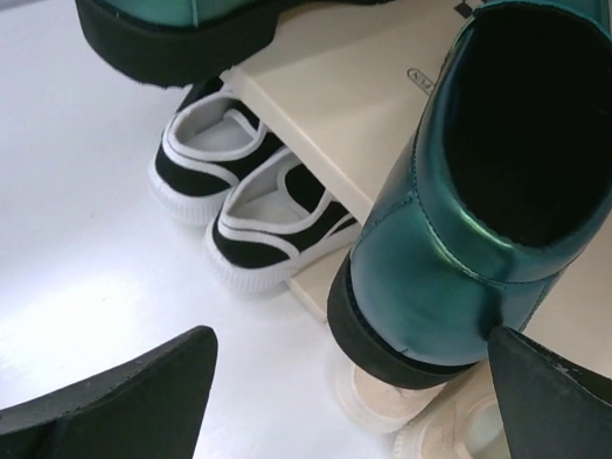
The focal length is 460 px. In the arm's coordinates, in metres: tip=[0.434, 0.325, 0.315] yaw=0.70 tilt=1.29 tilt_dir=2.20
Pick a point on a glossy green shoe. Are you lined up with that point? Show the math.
Glossy green shoe: at (439, 231)
Spot straight below the gripper: (279, 422)
Offset right in the image ≈ 0.020 m
Offset up in the image ≈ 0.025 m
Image right, in the arm's axes = (cos(yaw), sin(yaw)) = (cos(0.70), sin(0.70)) = (0.765, 0.644)
Image up, in the arm's axes = (-sin(yaw), cos(yaw)) = (-0.644, 0.765)
Move = offset right × image right + offset up × image up = 0.020 × (0.765, 0.644) + 0.025 × (-0.644, 0.765) = (-0.001, 0.032) m
Goal = tip + move = (0.434, 0.325) + (-0.001, 0.032) = (0.433, 0.357) m
Distance to move = √((-0.001)² + 0.032²) = 0.032 m
Lined up (within 0.02 m)? 0.032 ≥ 0.02, so no
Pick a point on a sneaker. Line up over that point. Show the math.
Sneaker: at (216, 143)
Spot straight below the gripper: (279, 422)
Offset right in the image ≈ -0.075 m
Offset up in the image ≈ 0.209 m
Image right, in the arm's axes = (cos(yaw), sin(yaw)) = (cos(0.70), sin(0.70)) = (0.765, 0.644)
Image up, in the arm's axes = (-sin(yaw), cos(yaw)) = (-0.644, 0.765)
Move = offset right × image right + offset up × image up = -0.075 × (0.765, 0.644) + 0.209 × (-0.644, 0.765) = (-0.192, 0.112) m
Goal = tip + move = (0.434, 0.325) + (-0.192, 0.112) = (0.242, 0.437) m
Distance to move = √((-0.192)² + 0.112²) = 0.222 m
Lined up before moving (within 0.02 m)? 0.222 ≥ 0.02, so no
